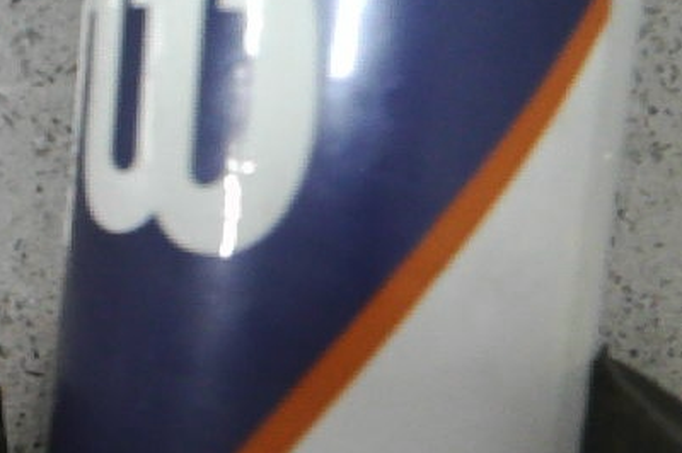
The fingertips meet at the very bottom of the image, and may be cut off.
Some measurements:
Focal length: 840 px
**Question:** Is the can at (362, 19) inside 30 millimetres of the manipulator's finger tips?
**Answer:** no

